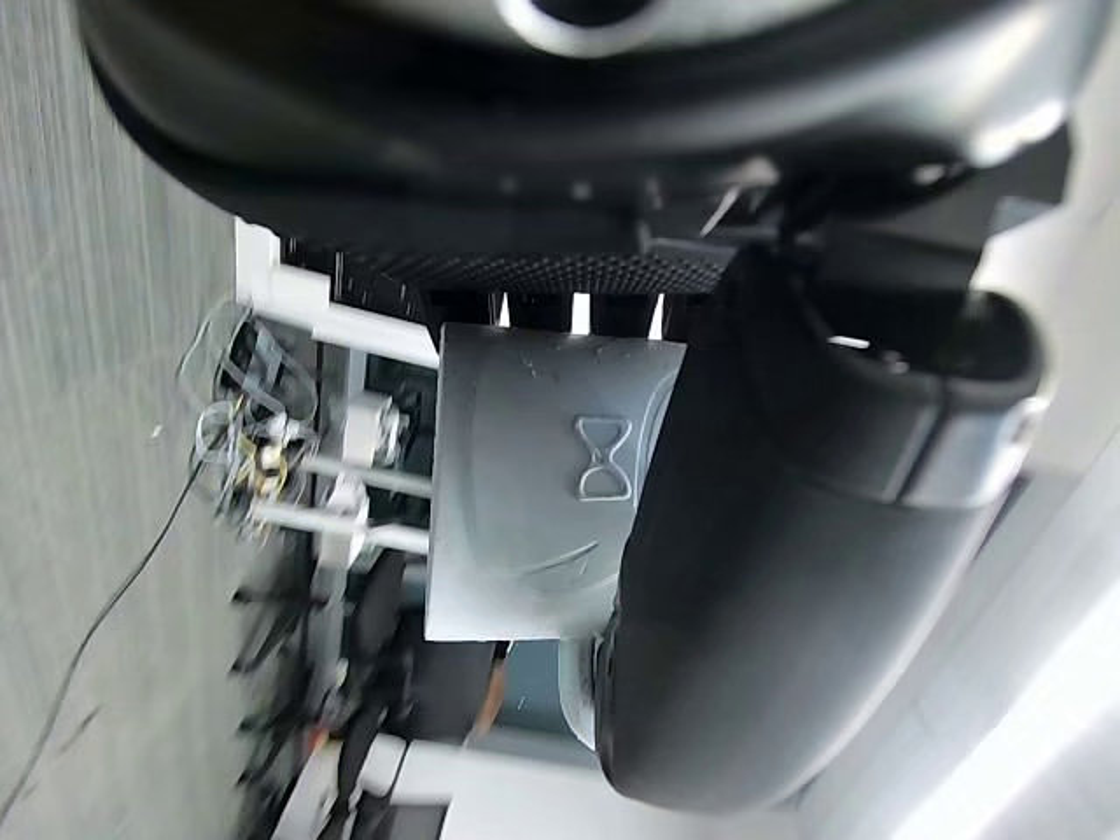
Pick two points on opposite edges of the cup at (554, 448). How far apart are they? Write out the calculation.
Real size ≈ 6.1 cm
Endpoints: (543, 639), (562, 332)
Size in the image = √((562 − 543)² + (639 − 332)²) = 308 px
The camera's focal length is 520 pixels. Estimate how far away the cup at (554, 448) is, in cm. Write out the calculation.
Depth = focal length × real size ÷ size in the image = 520 × 6.1 ÷ 308 = 10.3 cm
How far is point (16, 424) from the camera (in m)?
0.922
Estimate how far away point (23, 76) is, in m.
0.755
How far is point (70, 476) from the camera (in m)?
1.077
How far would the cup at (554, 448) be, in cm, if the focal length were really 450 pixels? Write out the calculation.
Depth = focal length × real size ÷ size in the image = 450 × 6.1 ÷ 308 = 8.9 cm
